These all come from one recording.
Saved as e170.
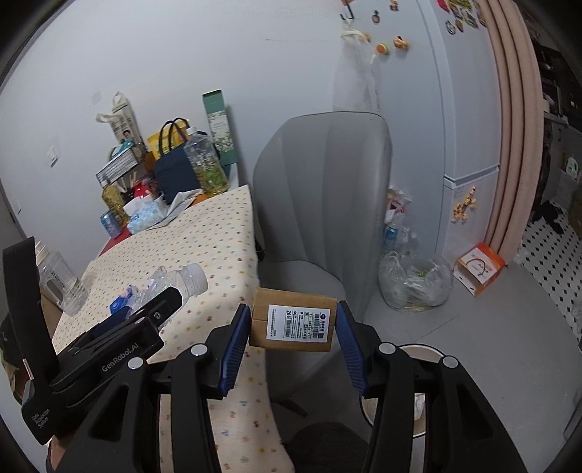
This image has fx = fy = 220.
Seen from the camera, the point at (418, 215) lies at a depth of 38.5 in.
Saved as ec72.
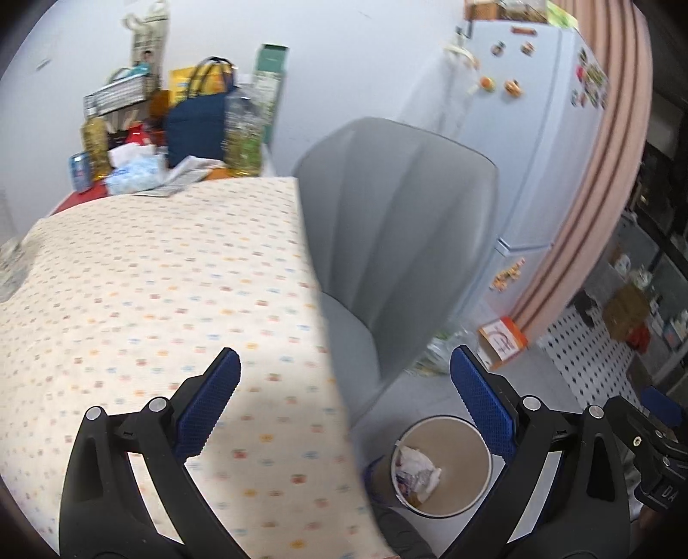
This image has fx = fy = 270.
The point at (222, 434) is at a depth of 6.3 in.
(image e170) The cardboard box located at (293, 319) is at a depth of 4.4 in.
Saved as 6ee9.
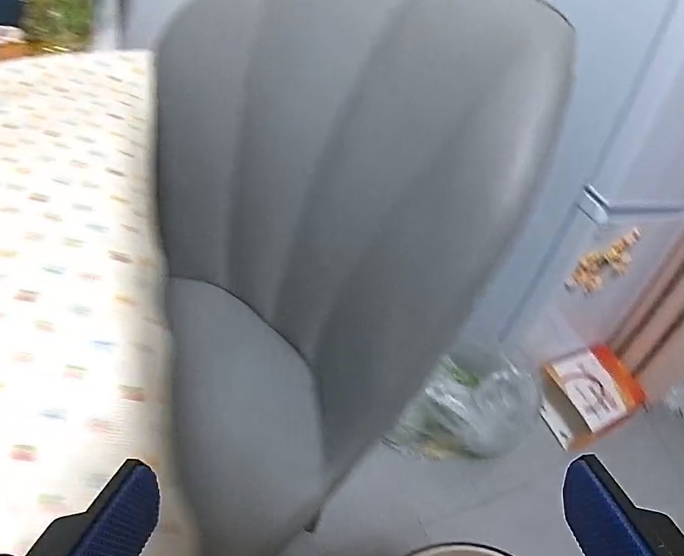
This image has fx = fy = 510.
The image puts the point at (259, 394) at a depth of 22.1 in.
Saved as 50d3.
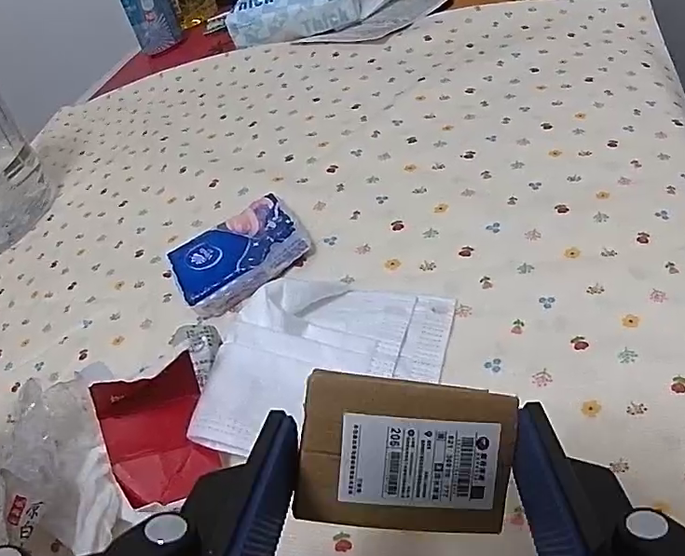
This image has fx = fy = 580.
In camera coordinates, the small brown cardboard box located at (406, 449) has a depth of 4.3 in.
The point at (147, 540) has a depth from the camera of 2.9 in.
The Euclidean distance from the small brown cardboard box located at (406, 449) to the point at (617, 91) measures 13.6 in.
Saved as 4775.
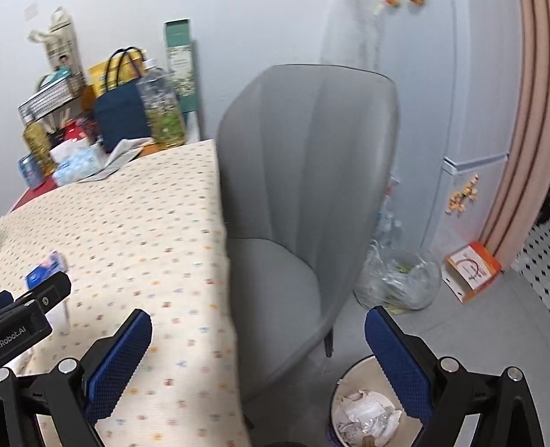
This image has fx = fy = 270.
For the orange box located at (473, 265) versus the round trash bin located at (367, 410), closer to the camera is the round trash bin.
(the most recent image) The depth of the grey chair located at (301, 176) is 24.2 in.
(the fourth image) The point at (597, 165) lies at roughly 12.0 in from the camera.
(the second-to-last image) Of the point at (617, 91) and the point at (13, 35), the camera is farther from the point at (13, 35).
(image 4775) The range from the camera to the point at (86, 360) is 2.5 in.
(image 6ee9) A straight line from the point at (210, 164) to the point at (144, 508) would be 21.4 in long.
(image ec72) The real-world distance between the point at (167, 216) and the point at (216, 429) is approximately 14.4 in.
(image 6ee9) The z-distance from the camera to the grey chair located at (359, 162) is 19.8 in.
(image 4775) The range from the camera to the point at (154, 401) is 7.1 in.
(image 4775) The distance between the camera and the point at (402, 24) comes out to 26.5 in.
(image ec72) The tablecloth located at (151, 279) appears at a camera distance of 10.3 in.
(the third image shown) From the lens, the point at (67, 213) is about 10.7 in away.
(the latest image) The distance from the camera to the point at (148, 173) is 20.2 in.
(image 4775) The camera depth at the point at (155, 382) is 7.7 in.
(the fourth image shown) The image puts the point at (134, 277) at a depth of 13.9 in.
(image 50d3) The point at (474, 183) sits 12.7 in from the camera.
